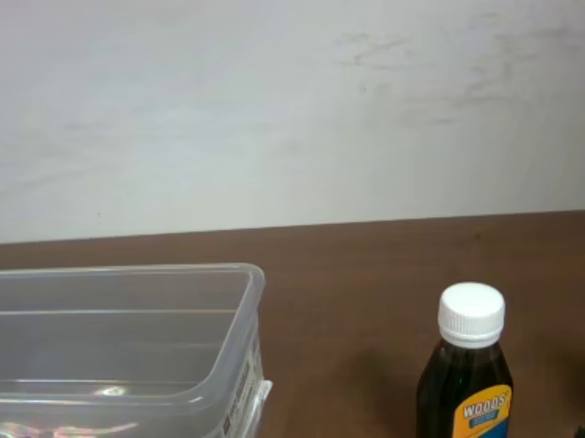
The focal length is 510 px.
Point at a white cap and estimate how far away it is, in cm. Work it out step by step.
Location: (471, 304)
Opposite edges: (471, 283), (471, 348)
Span in pixels = 348 − 283 = 65 px
True span ≈ 3.2 cm
Distance = focal length × true span / span in pixels = 510 × 3.2 / 65 = 25.1 cm
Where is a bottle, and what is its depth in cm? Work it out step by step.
Location: (465, 385)
Opposite edges: (419, 380), (512, 380)
Span in pixels = 512 − 419 = 93 px
True span ≈ 4.6 cm
Distance = focal length × true span / span in pixels = 510 × 4.6 / 93 = 25.2 cm
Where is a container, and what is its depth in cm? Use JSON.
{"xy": [96, 360], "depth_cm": 39.0}
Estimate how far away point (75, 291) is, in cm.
36.2
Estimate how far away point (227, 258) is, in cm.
57.8
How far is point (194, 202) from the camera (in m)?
0.64
